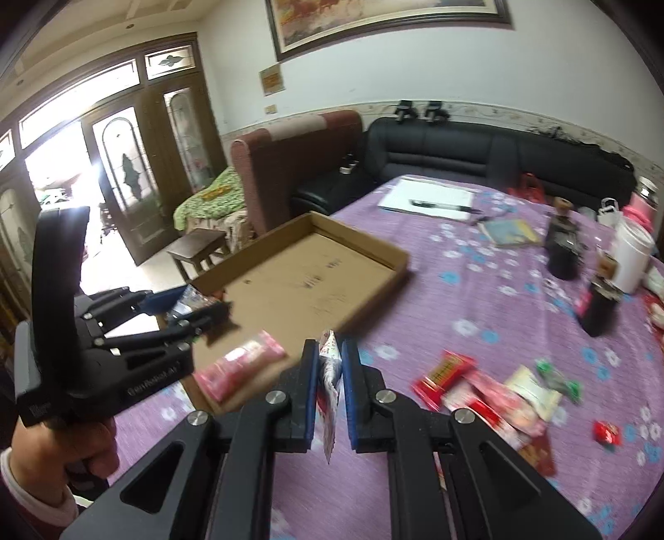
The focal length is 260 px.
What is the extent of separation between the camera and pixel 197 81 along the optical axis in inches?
83.21

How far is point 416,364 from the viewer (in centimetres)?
23.6

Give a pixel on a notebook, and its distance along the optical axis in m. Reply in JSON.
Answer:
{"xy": [511, 233], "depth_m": 0.371}

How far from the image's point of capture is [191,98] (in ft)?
7.143

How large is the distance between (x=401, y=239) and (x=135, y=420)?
1.539ft

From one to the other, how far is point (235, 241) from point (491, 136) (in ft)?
5.597

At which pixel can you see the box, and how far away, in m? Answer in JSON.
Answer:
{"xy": [361, 239], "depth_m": 0.368}

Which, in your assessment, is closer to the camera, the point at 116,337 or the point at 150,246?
the point at 116,337

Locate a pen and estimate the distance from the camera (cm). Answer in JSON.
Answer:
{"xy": [443, 206], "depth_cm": 47.9}

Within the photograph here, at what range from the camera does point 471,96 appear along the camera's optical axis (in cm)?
107.0

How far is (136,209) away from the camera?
86.85 inches

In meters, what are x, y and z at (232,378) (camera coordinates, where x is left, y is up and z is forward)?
(0.099, -0.099, 0.231)

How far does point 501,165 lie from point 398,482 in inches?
56.83

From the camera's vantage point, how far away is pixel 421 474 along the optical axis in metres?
0.042

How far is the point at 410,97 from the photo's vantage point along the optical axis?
4.317ft

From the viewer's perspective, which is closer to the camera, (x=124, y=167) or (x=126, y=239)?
(x=124, y=167)

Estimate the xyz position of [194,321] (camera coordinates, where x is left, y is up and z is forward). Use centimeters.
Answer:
(9.6, -2.9, 16.1)

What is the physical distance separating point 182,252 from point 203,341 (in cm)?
116.0

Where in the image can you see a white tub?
[631,258]

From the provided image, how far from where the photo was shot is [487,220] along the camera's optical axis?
16.40 inches

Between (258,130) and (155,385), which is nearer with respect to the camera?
(155,385)
